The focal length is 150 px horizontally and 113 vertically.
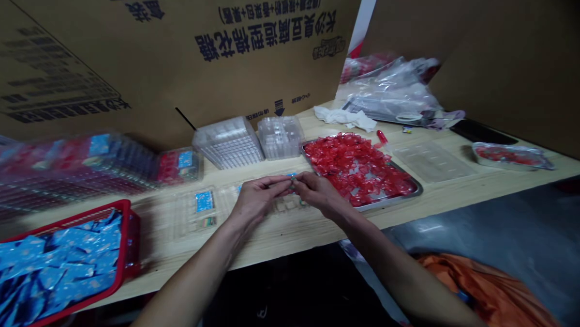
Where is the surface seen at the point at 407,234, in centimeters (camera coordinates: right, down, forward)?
(69.0, 55.9, 95.2)

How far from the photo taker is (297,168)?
0.451 meters

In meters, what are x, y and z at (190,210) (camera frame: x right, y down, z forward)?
(-0.251, 0.158, 0.365)

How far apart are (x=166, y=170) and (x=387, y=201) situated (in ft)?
1.885

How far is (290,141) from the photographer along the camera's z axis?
0.427 meters

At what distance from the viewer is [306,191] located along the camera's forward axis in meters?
0.266

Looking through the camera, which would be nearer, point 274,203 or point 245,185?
point 245,185

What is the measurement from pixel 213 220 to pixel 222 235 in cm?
14.1

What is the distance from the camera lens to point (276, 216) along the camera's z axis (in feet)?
1.140

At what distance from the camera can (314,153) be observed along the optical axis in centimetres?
45.9

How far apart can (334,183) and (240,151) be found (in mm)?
272

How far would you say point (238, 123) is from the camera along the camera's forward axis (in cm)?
40.8

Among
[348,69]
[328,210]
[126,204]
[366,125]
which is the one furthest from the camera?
[348,69]

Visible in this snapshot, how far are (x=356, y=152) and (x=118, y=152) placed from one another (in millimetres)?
611

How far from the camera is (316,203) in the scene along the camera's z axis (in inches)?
9.92

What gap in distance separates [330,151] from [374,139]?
18.9cm

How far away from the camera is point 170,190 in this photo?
41.4 centimetres

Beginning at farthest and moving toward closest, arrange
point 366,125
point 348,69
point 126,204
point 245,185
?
1. point 348,69
2. point 366,125
3. point 126,204
4. point 245,185

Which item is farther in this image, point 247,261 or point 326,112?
point 326,112

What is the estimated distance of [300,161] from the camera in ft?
1.545

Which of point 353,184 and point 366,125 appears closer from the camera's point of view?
point 353,184

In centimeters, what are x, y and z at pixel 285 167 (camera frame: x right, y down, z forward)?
(-1.3, 1.6, 45.9)

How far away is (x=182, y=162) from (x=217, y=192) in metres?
0.163
